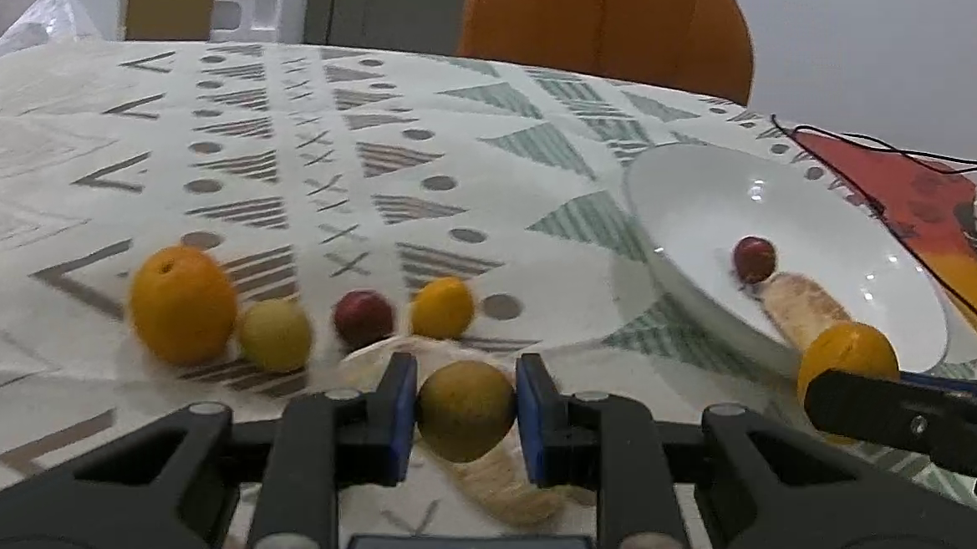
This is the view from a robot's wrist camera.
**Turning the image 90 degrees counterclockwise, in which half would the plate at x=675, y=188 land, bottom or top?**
top

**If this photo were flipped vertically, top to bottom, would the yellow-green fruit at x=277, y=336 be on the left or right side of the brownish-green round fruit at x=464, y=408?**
left

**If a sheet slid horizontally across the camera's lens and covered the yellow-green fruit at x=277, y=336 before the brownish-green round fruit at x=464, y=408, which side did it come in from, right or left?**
left

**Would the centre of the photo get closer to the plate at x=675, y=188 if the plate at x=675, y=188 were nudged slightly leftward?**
yes

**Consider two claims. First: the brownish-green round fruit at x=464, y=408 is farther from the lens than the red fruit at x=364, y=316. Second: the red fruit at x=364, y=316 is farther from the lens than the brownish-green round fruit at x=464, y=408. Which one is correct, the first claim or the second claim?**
the second claim

